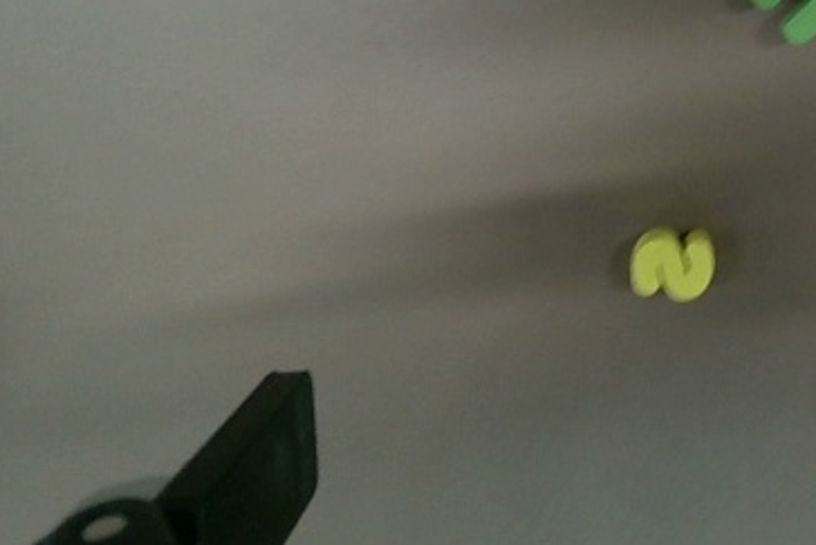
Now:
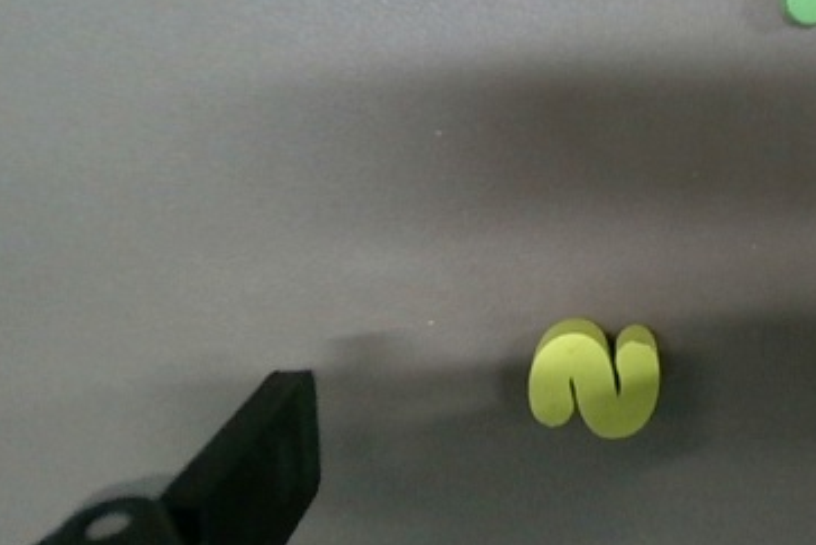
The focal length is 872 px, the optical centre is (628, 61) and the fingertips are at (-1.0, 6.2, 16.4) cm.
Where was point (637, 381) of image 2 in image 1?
[700, 265]
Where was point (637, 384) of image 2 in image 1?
[700, 267]
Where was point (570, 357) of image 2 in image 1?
[657, 254]
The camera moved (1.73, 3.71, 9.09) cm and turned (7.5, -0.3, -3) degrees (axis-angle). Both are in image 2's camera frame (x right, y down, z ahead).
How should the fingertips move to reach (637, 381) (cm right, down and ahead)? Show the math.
Same point in image 1: (700, 265)
Lens distortion: small
Without the rotation = (700, 265) rotated by (-7.5, 0.3, 3) degrees = (693, 394)
Shift in x = 693 − 637 = 56 px
Pixels from centre = 693 − 628 = 65 px
Depth = (focal length × move right − pixels from centre × move ahead) / shift = (872 × 1.73 − 65 × 9.09) / 56 = (1508.56 − 590.85) / 56 = 917.71 / 56 = 16.4 cm
Right of the camera = (x − centre x) × depth / focal length = (637 − 628) × 16.4 / 872 = 0.2 cm
Down from the camera = (y − centre y) × depth / focal length = (381 − 61) × 16.4 / 872 = 6.0 cm
From the fingertips = (right, down, depth) − fingertips = (0.2, 6.0, 16.4) − (-1.0, 6.2, 16.4) = (1.2, -0.2, 0.0) cm
Would closing now pinch that exact spot? yes
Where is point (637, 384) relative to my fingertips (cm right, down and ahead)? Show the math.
Same point in image 1: (700, 267)
Lens distortion: small
Without the rotation = (700, 267) rotated by (-7.5, 0.3, 3) degrees = (693, 396)
Shift in x = 693 − 637 = 56 px
Pixels from centre = 693 − 628 = 65 px
Depth = (focal length × move right − pixels from centre × move ahead) / shift = (872 × 1.73 − 65 × 9.09) / 56 = (1508.56 − 590.85) / 56 = 917.71 / 56 = 16.4 cm
Right of the camera = (x − centre x) × depth / focal length = (637 − 628) × 16.4 / 872 = 0.2 cm
Down from the camera = (y − centre y) × depth / focal length = (384 − 61) × 16.4 / 872 = 6.1 cm
From the fingertips = (right, down, depth) − fingertips = (0.2, 6.1, 16.4) − (-1.0, 6.2, 16.4) = (1.2, -0.1, 0.0) cm
Would closing now pinch that exact spot? yes
